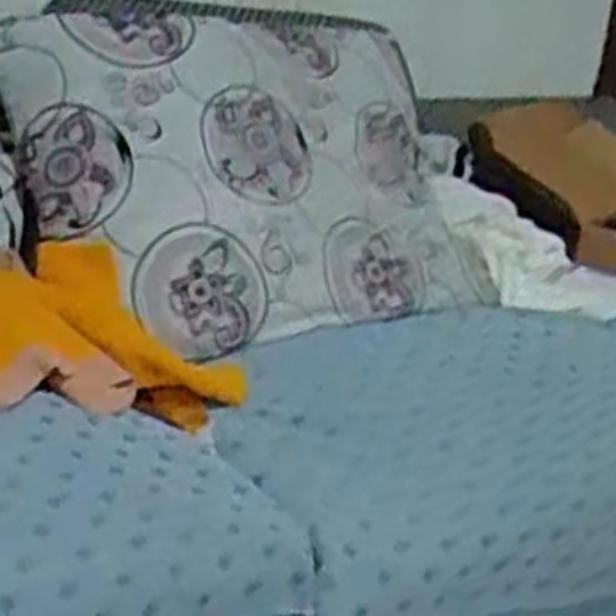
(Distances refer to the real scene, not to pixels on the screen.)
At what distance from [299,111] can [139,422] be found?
1.951ft

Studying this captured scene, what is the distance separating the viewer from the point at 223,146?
1611 mm

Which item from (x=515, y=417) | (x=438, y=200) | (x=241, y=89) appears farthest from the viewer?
(x=438, y=200)

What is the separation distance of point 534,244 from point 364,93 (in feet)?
1.549

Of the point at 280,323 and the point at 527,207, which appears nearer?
the point at 280,323

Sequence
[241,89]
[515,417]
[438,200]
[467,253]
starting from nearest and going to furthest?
1. [515,417]
2. [241,89]
3. [467,253]
4. [438,200]

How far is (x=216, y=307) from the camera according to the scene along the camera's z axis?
61.81 inches

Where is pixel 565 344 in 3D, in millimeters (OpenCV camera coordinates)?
(381, 55, 1740)

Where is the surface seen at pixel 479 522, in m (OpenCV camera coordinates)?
(0.195, 0.245, 1.324)

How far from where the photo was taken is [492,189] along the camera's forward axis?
2132 mm

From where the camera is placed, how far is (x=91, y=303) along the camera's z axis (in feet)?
4.858

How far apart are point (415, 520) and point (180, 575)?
0.975ft

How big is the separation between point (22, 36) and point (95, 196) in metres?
0.237

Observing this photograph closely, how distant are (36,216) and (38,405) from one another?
35.5cm

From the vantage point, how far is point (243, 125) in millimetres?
1639

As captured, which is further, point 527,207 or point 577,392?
point 527,207

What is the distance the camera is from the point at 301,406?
59.12 inches

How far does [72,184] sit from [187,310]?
0.229 m

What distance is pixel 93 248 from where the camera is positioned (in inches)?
58.96

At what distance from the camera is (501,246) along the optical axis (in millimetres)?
2072

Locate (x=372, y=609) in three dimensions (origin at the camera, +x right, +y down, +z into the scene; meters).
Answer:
(0.071, 0.329, 1.259)

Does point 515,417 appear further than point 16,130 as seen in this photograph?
No

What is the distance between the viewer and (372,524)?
51.50 inches
